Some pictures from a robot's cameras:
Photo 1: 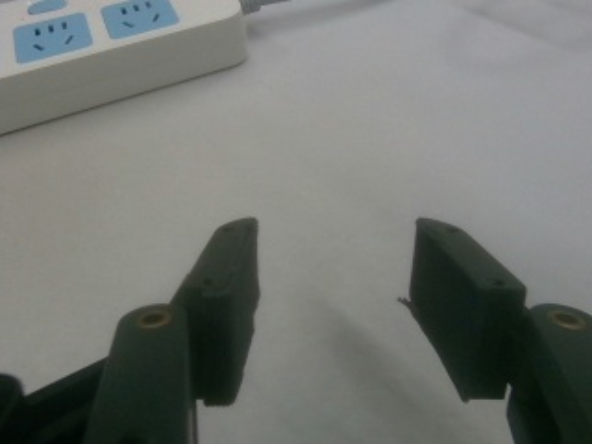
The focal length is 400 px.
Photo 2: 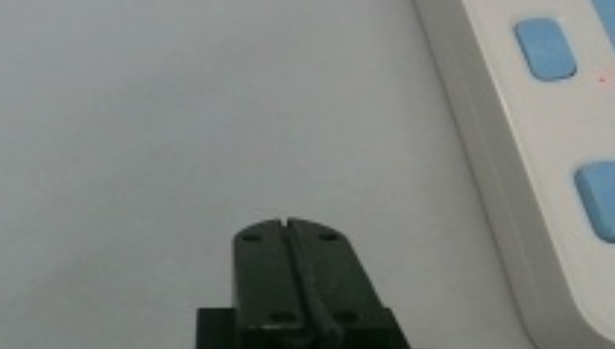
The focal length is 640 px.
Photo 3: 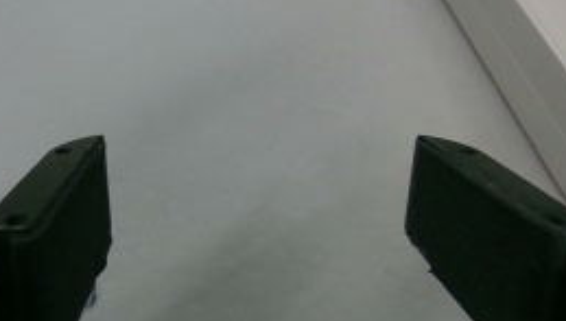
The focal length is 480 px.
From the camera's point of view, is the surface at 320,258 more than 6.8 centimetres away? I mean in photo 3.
yes
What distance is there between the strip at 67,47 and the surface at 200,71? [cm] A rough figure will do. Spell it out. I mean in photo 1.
six centimetres
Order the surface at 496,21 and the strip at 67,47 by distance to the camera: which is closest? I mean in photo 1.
the strip at 67,47
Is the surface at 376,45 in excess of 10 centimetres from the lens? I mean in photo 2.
yes
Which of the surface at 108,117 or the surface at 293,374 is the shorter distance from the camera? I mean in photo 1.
the surface at 293,374
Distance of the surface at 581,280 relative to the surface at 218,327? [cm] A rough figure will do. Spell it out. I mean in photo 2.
nine centimetres
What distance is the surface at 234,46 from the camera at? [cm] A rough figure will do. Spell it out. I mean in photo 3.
seventeen centimetres
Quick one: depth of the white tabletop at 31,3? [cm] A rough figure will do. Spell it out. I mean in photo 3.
seventeen centimetres
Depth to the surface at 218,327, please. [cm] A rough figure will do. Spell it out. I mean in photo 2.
eight centimetres
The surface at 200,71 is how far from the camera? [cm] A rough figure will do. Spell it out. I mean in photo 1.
twenty-two centimetres
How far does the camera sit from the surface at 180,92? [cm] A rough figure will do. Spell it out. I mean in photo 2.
nineteen centimetres
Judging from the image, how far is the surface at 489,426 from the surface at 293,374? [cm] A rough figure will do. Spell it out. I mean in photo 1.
six centimetres
